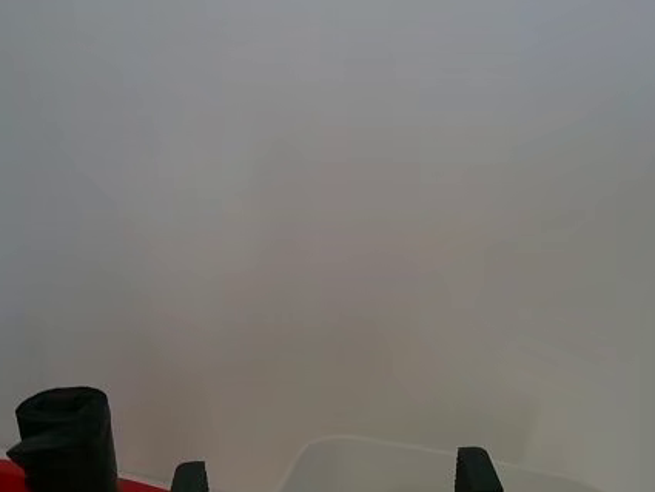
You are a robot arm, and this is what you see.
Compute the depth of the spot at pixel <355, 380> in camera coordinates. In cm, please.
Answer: That's 44.6 centimetres.
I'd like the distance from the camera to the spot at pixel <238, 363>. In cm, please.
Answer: Roughly 46.4 centimetres.
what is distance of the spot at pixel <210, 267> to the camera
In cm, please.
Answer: I'd estimate 44.8 centimetres.
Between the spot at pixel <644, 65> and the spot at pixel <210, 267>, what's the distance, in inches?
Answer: I'd say 12.1 inches.
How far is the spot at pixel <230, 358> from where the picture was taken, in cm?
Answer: Around 46.5 centimetres.
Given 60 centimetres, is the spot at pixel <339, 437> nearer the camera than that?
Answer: Yes
